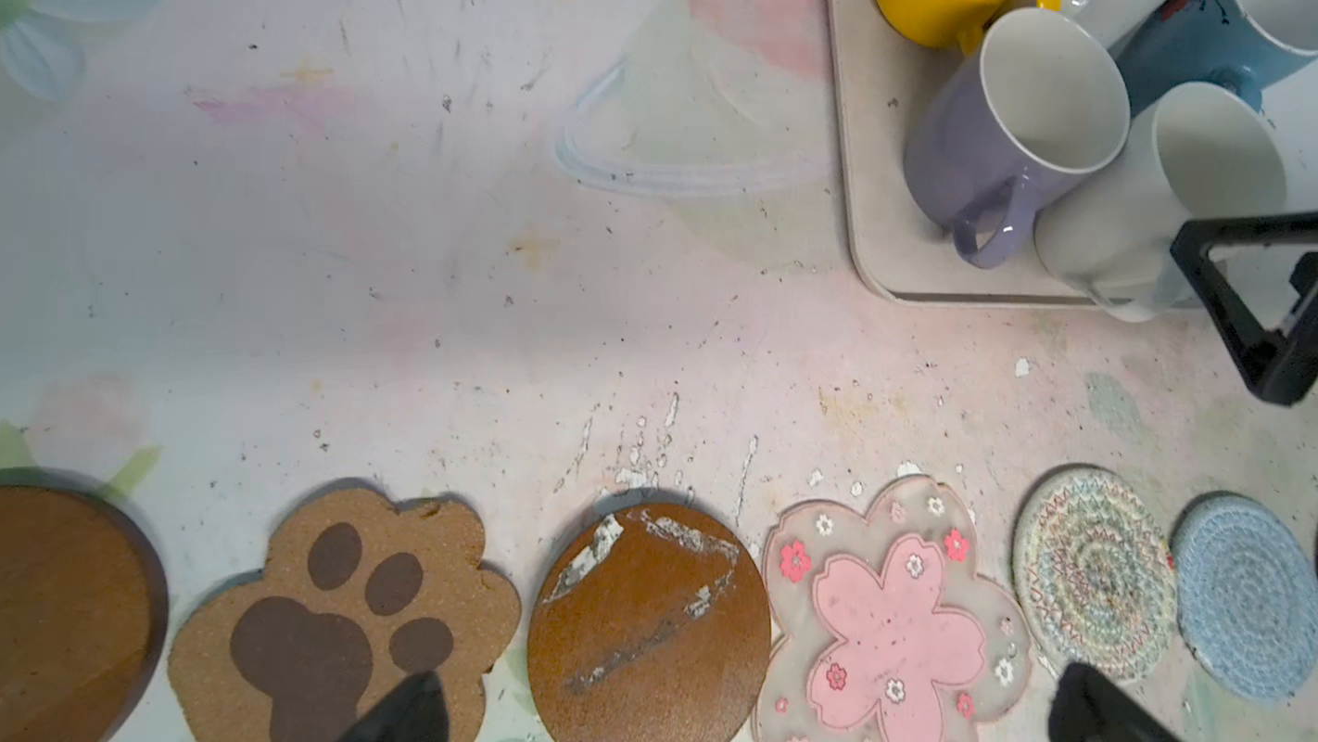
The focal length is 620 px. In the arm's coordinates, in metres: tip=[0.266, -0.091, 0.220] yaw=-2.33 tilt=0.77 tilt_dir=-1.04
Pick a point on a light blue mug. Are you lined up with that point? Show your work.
Light blue mug: at (1223, 40)
Spot straight below the gripper: (620, 576)
Error right in the image ~ 0.307 m
Error up in the image ~ 0.261 m
Image right, in the arm's axes = (cos(yaw), sin(yaw)) = (cos(-2.33), sin(-2.33)) = (-0.688, -0.725)
Image up, in the arm's axes = (-sin(yaw), cos(yaw)) = (0.725, -0.688)
Move = error right * image right + error up * image up = 0.307 * (-0.688, -0.725) + 0.261 * (0.725, -0.688) = (-0.022, -0.402) m
Goal = tip + move = (0.266, -0.091) + (-0.022, -0.402) = (0.244, -0.493) m
Distance to move = sqrt((-0.022)**2 + (-0.402)**2) = 0.403 m
Lined up (within 0.02 m)? 0.403 >= 0.02, so no
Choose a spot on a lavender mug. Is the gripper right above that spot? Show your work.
Lavender mug: at (1062, 102)
Spot straight below the gripper: (620, 576)
Error right in the image ~ 0.222 m
Error up in the image ~ 0.228 m
Image right, in the arm's axes = (cos(yaw), sin(yaw)) = (cos(-2.33), sin(-2.33)) = (-0.688, -0.725)
Image up, in the arm's axes = (-sin(yaw), cos(yaw)) = (0.725, -0.688)
Move = error right * image right + error up * image up = 0.222 * (-0.688, -0.725) + 0.228 * (0.725, -0.688) = (0.013, -0.318) m
Goal = tip + move = (0.266, -0.091) + (0.013, -0.318) = (0.279, -0.409) m
Distance to move = sqrt(0.013**2 + (-0.318)**2) = 0.318 m
Lined up (within 0.02 m)? 0.318 >= 0.02, so no
